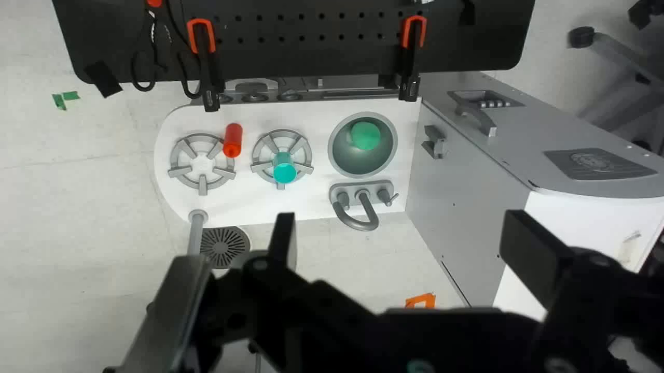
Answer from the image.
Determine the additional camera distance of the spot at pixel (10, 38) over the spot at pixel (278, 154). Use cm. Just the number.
18.2
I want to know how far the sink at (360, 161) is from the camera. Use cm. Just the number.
91.4
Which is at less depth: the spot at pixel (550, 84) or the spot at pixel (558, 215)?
spot at pixel (558, 215)
